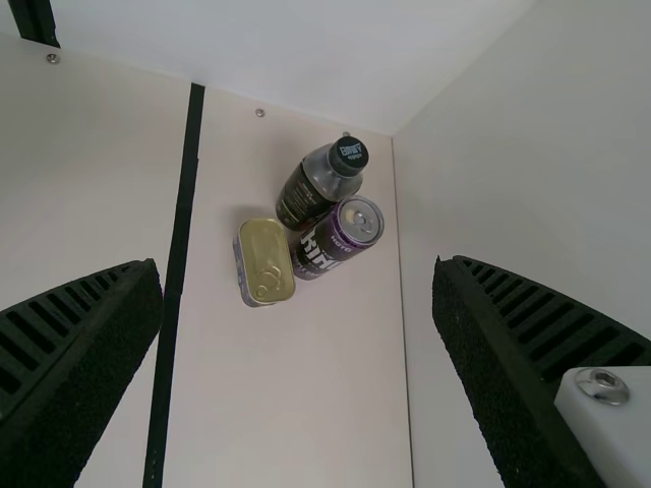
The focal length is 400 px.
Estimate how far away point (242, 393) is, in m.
0.450
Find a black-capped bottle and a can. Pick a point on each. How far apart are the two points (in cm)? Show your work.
Black-capped bottle: pixel (327, 177), depth ≈ 43.0 cm
Can: pixel (353, 226), depth ≈ 40.4 cm
Offset in the image plane ≈ 6.0 cm
Depth offset = 43.0 - 40.4 = 2.6 cm
Distance = sqrt(offset in the image plane^2 + depth offset^2) = sqrt(6.0^2 + 2.6^2) = 6.5 cm
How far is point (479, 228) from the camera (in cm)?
46.4
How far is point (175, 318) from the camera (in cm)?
44.5
